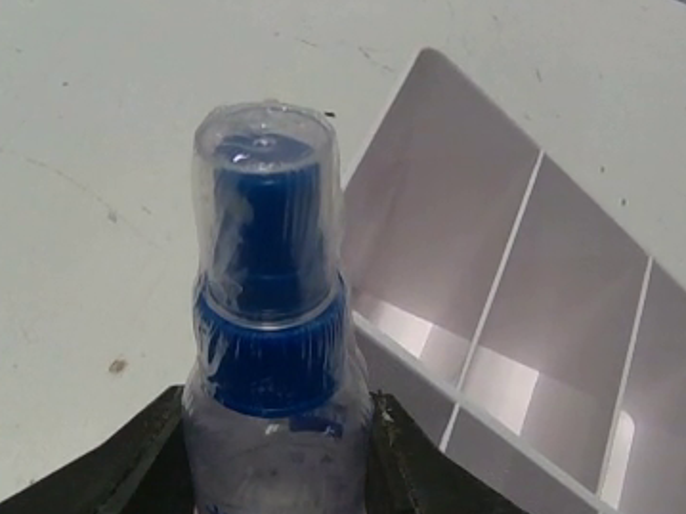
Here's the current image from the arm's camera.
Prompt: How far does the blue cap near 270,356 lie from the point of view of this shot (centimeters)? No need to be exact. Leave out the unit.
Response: 11

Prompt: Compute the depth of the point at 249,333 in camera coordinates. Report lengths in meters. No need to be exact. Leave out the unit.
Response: 0.11

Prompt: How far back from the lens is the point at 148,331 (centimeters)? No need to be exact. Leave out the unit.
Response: 31

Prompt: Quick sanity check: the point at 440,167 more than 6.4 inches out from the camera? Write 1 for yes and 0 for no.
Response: 1

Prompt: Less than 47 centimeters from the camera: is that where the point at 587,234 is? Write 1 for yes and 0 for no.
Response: 1

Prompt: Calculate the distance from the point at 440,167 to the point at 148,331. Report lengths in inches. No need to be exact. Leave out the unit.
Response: 5

